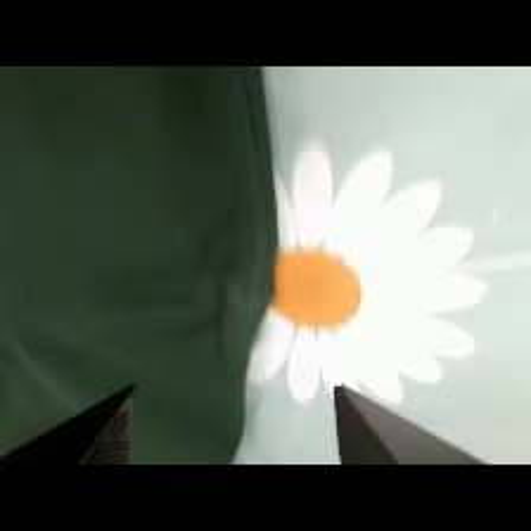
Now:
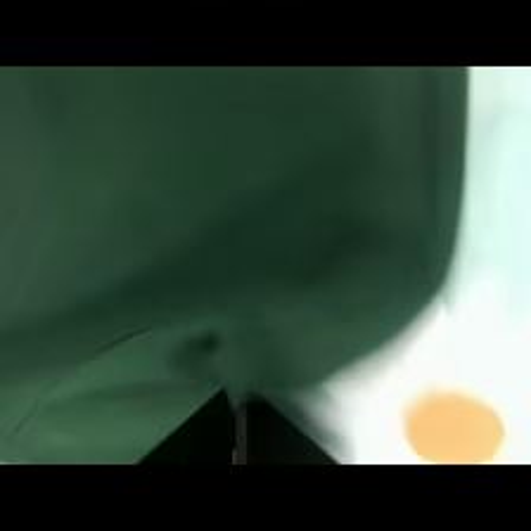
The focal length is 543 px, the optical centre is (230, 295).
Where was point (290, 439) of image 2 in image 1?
on the gripper
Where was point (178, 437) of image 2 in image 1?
on the gripper
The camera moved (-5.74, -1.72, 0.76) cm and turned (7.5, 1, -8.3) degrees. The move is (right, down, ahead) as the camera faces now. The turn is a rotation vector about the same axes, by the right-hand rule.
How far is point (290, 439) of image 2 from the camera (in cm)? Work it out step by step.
Same point in image 1: it moves with the camera, so can't triangulate
Depth by eye ≈ 14.5 cm
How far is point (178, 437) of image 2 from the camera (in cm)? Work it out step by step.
Same point in image 1: it moves with the camera, so can't triangulate
Depth by eye ≈ 14.8 cm
